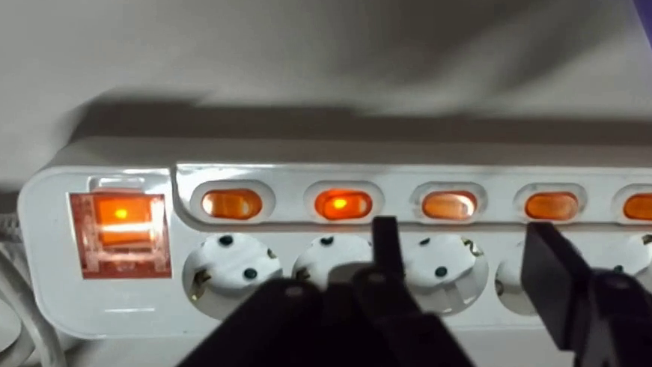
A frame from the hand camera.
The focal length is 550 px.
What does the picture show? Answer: It shows a white power strip with orange switches and round sockets, partly blocked by a dark gripper.
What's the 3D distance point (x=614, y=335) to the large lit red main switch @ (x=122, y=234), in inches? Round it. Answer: The real-world distance between point (x=614, y=335) and the large lit red main switch @ (x=122, y=234) is approximately 7 inches.
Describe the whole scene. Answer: A white power strip lies across a pale surface, with a large lit orange-red switch at its left end and a row of smaller orange switches above round sockets. One of the small switches, the second from the left, glows brightly. Dark gripper fingers reach in from the bottom and cover part of the sockets.
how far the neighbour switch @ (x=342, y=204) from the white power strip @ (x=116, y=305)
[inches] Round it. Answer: The neighbour switch @ (x=342, y=204) and the white power strip @ (x=116, y=305) sit about 4 inches from each other.
